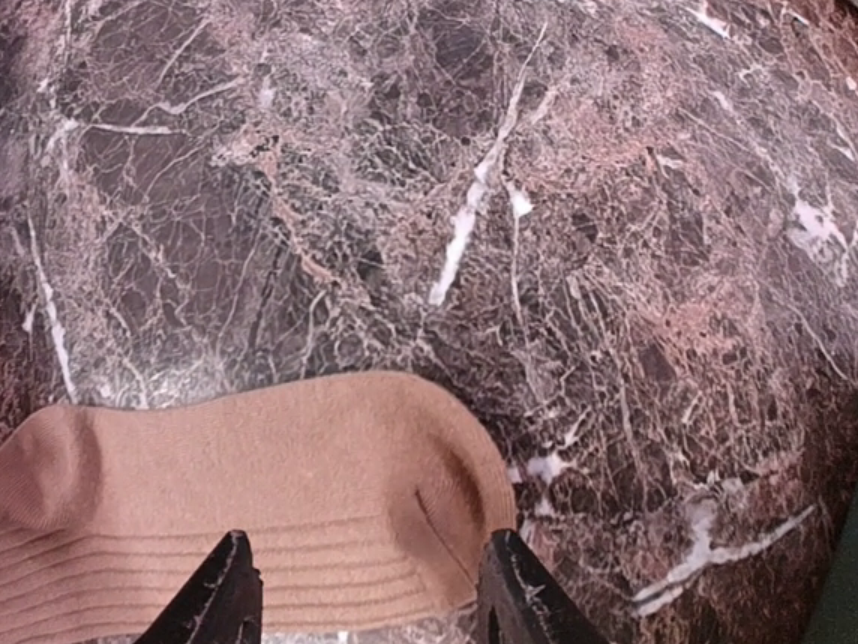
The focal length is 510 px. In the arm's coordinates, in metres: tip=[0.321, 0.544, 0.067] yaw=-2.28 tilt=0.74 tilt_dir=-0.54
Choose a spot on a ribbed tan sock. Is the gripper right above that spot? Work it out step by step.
Ribbed tan sock: at (366, 487)
Going straight down, the gripper lands at: (394, 555)
Gap right in the picture: about -0.008 m
Gap up in the picture: about 0.020 m
Picture right, in the arm's axes = (cos(yaw), sin(yaw)) = (cos(-2.28), sin(-2.28)) = (-0.651, -0.759)
Picture up, in the arm's axes = (-sin(yaw), cos(yaw)) = (0.759, -0.651)
Move = gap right * picture right + gap up * picture up = -0.008 * (-0.651, -0.759) + 0.020 * (0.759, -0.651) = (0.020, -0.007) m
Target = tip + move = (0.321, 0.544) + (0.020, -0.007) = (0.341, 0.537) m
Distance to move = sqrt(0.020^2 + (-0.007)^2) = 0.021 m
Lined up (within 0.02 m)? 0.021 >= 0.02, so no
